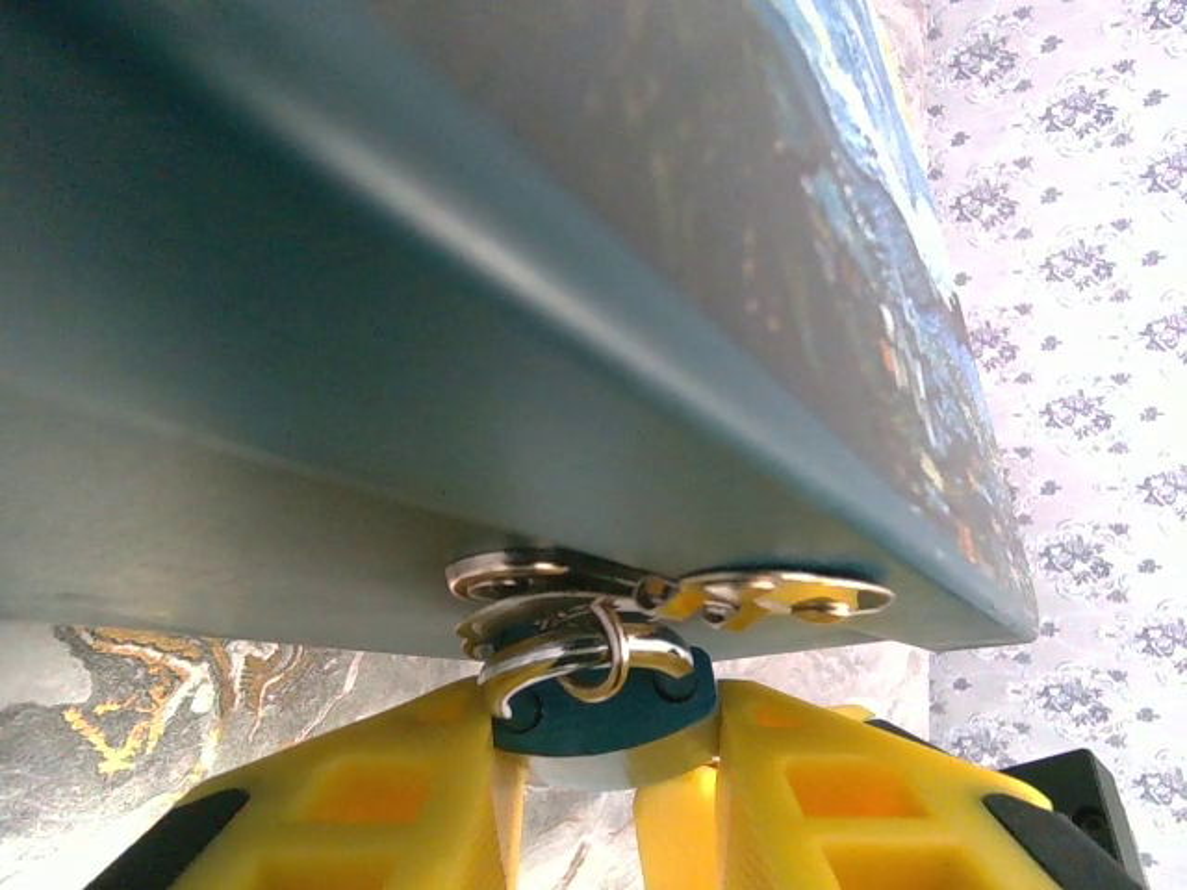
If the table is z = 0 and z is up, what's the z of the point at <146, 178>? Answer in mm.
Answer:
90 millimeters
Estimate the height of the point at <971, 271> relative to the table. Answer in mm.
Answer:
22 millimeters
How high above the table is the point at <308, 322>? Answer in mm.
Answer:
89 millimeters
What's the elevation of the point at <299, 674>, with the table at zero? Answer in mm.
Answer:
0 millimeters
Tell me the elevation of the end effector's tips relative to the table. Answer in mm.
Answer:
65 millimeters
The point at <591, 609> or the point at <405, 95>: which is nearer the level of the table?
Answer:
the point at <591, 609>
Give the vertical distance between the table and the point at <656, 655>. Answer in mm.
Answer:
78 millimeters
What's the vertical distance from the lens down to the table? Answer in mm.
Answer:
117 millimeters
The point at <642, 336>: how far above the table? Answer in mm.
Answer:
99 millimeters
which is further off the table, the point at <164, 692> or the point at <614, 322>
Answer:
the point at <614, 322>
